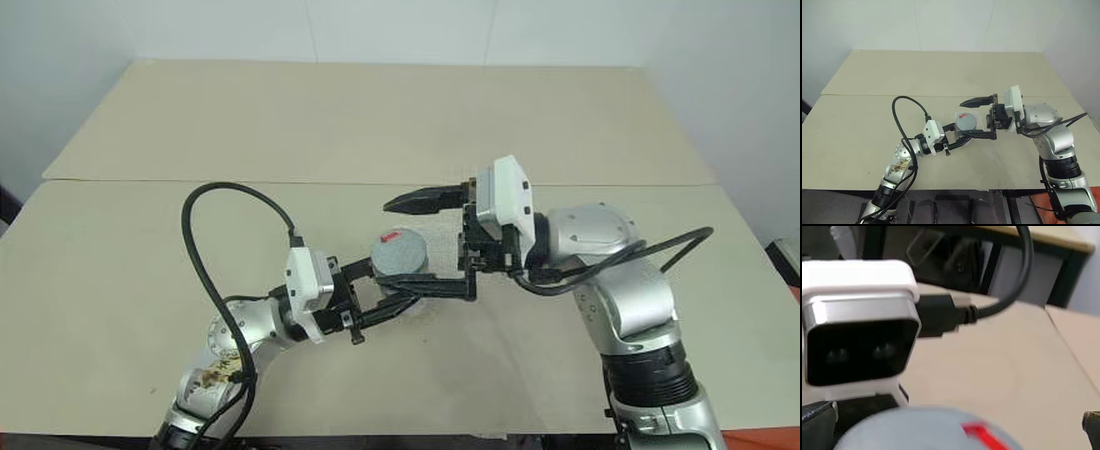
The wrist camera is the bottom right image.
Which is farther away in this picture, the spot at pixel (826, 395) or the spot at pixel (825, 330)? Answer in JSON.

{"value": "spot at pixel (826, 395)"}

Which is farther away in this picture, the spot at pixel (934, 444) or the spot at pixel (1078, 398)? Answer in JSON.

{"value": "spot at pixel (1078, 398)"}

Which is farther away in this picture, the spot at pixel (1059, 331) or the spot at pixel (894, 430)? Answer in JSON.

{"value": "spot at pixel (1059, 331)"}

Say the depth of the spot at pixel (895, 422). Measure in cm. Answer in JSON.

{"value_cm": 10}

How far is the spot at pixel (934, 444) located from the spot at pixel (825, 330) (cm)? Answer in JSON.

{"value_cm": 6}

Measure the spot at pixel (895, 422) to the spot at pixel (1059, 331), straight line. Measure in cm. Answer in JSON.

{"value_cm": 57}

